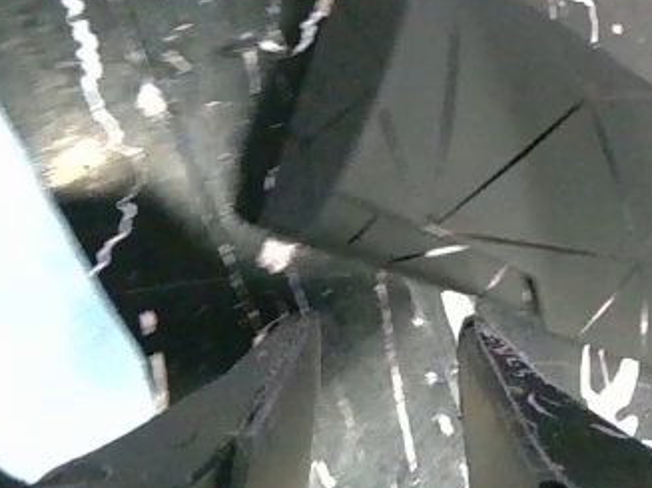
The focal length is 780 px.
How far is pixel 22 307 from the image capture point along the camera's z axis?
13.2cm

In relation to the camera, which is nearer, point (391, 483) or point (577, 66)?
point (577, 66)

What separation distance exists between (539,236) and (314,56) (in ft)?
0.170

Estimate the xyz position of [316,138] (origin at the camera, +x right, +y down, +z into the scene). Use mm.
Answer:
(-1, -18, 130)

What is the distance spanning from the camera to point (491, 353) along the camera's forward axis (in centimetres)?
12.0

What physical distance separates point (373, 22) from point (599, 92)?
4.4cm

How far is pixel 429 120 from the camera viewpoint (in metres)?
0.120

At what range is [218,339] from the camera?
5.80 inches

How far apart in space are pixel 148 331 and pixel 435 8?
7.4cm

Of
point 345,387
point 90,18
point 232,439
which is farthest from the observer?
point 345,387

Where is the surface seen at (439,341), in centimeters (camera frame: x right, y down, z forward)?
(2.5, 2.1, 16.9)

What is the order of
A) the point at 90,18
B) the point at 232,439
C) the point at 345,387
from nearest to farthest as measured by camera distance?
the point at 232,439 → the point at 90,18 → the point at 345,387

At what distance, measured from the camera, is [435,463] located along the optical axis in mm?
173

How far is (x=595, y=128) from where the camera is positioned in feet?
0.446

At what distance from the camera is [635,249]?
5.71 inches

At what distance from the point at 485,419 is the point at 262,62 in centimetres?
7.6

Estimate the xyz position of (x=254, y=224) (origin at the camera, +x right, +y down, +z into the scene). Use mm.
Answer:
(-13, -4, 147)

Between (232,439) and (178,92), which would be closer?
(232,439)

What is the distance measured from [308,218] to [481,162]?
1.17 inches

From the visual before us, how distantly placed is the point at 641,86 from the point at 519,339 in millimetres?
65

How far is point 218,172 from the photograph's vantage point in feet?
0.470

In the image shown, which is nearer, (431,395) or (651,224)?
(651,224)

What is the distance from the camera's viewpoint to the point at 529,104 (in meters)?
0.128
